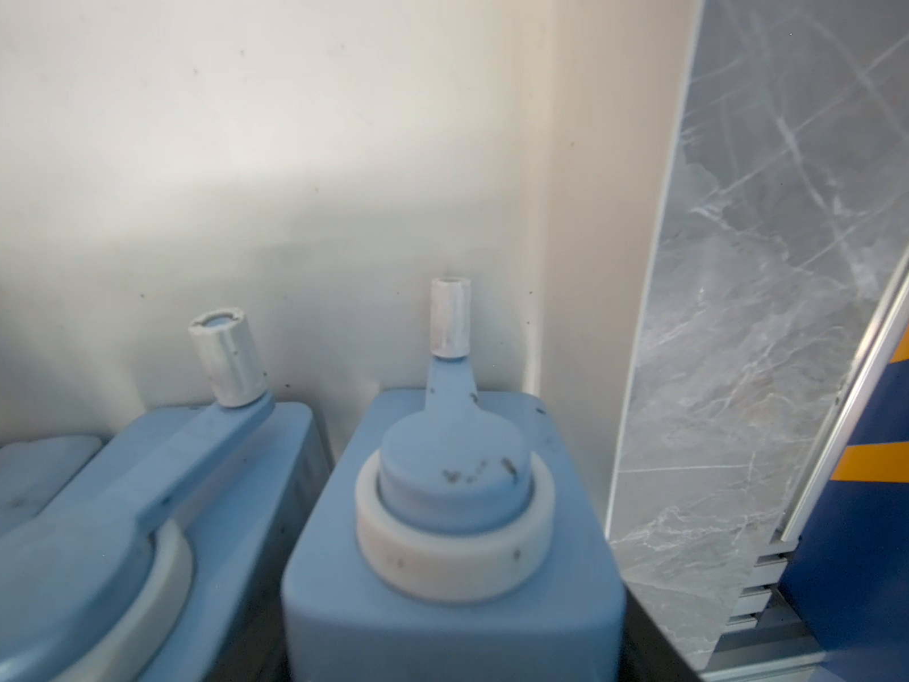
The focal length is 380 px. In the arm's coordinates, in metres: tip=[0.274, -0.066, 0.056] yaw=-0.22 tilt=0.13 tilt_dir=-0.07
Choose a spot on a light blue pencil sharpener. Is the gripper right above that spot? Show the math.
Light blue pencil sharpener: pixel (387, 595)
Going straight down, the gripper lands at: (440, 428)
Gap right in the picture ≈ -0.014 m
Gap up in the picture ≈ 0.031 m (measured in the arm's xy plane; from this camera angle, the point appears below the landing spot)
Picture right, in the arm's axes = (cos(yaw), sin(yaw)) = (cos(-0.22), sin(-0.22)) = (0.976, -0.218)
Picture up, in the arm's axes = (-sin(yaw), cos(yaw)) = (0.218, 0.976)
Move = gap right × picture right + gap up × picture up = -0.014 × (0.976, -0.218) + 0.031 × (0.218, 0.976) = (-0.007, 0.033) m
Goal = tip + move = (0.274, -0.066) + (-0.007, 0.033) = (0.267, -0.033) m
Length of the move = √((-0.007)² + 0.033²) = 0.034 m
Lined up (within 0.02 m)? 0.034 ≥ 0.02, so no
